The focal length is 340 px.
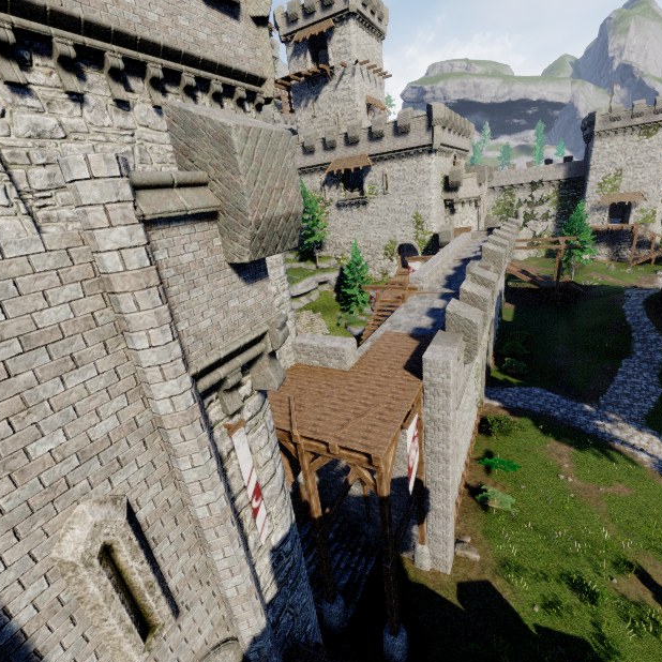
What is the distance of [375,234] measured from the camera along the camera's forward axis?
143 feet

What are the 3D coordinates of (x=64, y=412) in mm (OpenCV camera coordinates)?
(-3057, 943, 3948)

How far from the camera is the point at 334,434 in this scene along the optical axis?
33.0ft

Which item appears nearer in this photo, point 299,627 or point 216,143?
point 216,143

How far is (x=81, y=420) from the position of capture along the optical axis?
13.5ft

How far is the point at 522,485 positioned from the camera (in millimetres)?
19314

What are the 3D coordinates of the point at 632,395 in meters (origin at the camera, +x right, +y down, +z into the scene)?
(22.19, 4.78, 25.03)

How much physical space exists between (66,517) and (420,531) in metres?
14.7

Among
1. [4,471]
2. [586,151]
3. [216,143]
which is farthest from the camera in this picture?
[586,151]

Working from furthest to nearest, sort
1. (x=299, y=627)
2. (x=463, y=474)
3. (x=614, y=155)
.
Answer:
(x=614, y=155) > (x=463, y=474) > (x=299, y=627)

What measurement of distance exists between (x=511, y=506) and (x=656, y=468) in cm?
905

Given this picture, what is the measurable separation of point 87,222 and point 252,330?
2805 mm

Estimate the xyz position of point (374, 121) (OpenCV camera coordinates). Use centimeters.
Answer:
(477, -2301, 3789)

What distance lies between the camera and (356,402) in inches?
453

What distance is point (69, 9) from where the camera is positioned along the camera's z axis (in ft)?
22.0

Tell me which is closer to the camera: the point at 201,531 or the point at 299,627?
the point at 201,531

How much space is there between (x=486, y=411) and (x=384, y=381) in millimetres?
17219

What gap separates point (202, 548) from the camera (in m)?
5.89

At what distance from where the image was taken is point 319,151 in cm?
4267

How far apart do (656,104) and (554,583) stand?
217 feet

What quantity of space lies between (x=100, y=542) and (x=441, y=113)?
42088 mm

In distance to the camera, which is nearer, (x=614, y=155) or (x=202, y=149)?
(x=202, y=149)

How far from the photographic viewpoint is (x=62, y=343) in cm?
388
